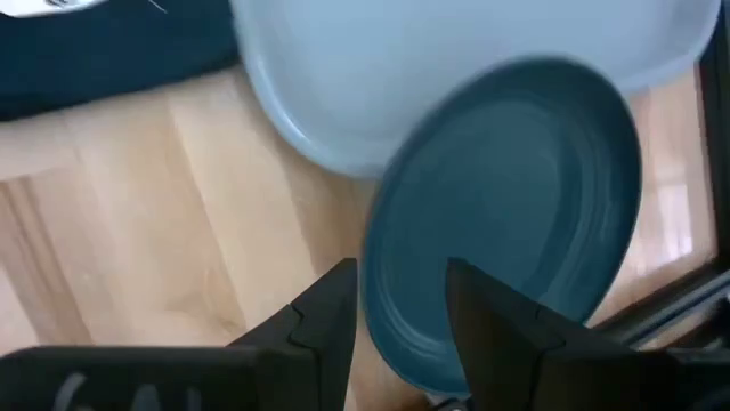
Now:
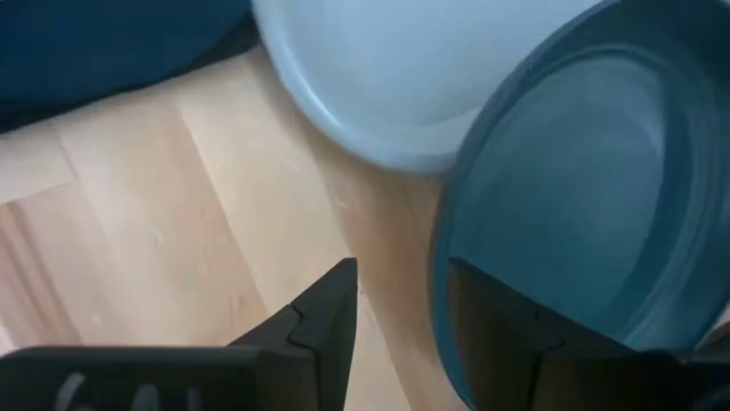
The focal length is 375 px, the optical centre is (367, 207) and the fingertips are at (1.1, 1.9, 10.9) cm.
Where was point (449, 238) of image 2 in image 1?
[381, 232]
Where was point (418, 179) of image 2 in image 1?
[363, 183]
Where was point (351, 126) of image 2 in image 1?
[311, 138]
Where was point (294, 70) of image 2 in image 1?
[269, 90]
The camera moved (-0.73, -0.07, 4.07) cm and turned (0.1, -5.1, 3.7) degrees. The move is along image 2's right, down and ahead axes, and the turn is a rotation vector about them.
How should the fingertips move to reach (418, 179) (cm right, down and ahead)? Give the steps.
Same point in image 1: (363, 183)
Lens distortion: small
With the camera's turn undone = (363, 183) rotated by (-0.1, 5.1, -3.7) degrees = (395, 183)
Disparity in x = 395 - 418 = -23 px
Pixels from centre = 395 - 367 = 28 px
Depth = (focal length * move right - pixels from centre * move ahead) / disparity = (375 * (-0.73) - 28 * 4.07) / (-23) = (-273.75 - 113.96) / (-23) = -387.71 / (-23) = 16.9 cm
Right of the camera = (x - centre x) * depth / focal length = (418 - 367) * 16.9 / 375 = 2.3 cm
Down from the camera = (y - centre y) * depth / focal length = (179 - 207) * 16.9 / 375 = -1.3 cm
Offset = (right, down, depth) - fingertips = (2.3, -1.3, 16.9) - (1.1, 1.9, 10.9) = (1.2, -3.2, 6.0) cm
Would closing now pinch that exact spot? no
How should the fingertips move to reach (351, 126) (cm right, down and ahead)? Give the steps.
Same point in image 1: (311, 138)
Lens distortion: small
With the camera's turn undone = (311, 138) rotated by (-0.1, 5.1, -3.7) degrees = (340, 142)
Disparity in y = 142 - 126 = 16 px
Pixels from centre = 142 - 207 = -65 px
Depth = (focal length * move down - pixels from centre * move ahead) / disparity = (375 * (-0.07) - (-65) * 4.07) / 16 = (-26.25 - (-264.55)) / 16 = 238.3 / 16 = 14.9 cm
Right of the camera = (x - centre x) * depth / focal length = (351 - 367) * 14.9 / 375 = -0.6 cm
Down from the camera = (y - centre y) * depth / focal length = (126 - 207) * 14.9 / 375 = -3.2 cm
Offset = (right, down, depth) - fingertips = (-0.6, -3.2, 14.9) - (1.1, 1.9, 10.9) = (-1.7, -5.1, 4.0) cm
Would closing now pinch that exact spot? no
